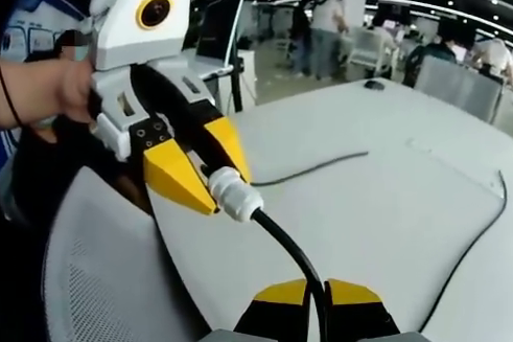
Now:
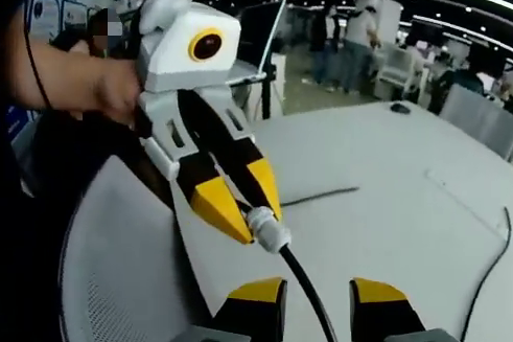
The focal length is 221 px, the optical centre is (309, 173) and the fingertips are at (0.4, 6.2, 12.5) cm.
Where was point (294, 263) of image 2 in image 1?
[275, 228]
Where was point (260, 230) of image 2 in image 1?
[225, 195]
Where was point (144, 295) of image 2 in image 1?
[131, 307]
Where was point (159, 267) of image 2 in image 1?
[145, 275]
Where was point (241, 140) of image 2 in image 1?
[198, 102]
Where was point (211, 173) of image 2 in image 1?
[163, 137]
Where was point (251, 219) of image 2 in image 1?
[213, 183]
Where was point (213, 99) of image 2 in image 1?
[168, 69]
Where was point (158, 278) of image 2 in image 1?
[144, 288]
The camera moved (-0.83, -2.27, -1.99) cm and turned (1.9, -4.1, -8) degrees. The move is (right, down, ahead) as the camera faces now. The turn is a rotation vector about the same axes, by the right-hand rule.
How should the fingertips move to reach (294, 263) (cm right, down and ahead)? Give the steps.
Match in image 1: (275, 228)
Lens distortion: too large to triangulate
Estimated depth ≈ 12.8 cm
Right of the camera ≈ -1.0 cm
Down from the camera ≈ 5.5 cm
Offset = (right, down, depth) - fingertips = (-1.0, 5.5, 12.8) - (0.4, 6.2, 12.5) = (-1.4, -0.7, 0.3) cm
Between the fingers? yes
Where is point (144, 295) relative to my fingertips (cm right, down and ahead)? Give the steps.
Match in image 1: (131, 307)
Lens distortion: too large to triangulate
Estimated depth ≈ 18.3 cm
Right of the camera ≈ -20.3 cm
Down from the camera ≈ 15.0 cm
Offset = (right, down, depth) - fingertips = (-20.3, 15.0, 18.3) - (0.4, 6.2, 12.5) = (-20.7, 8.8, 5.8) cm
Between the fingers? no
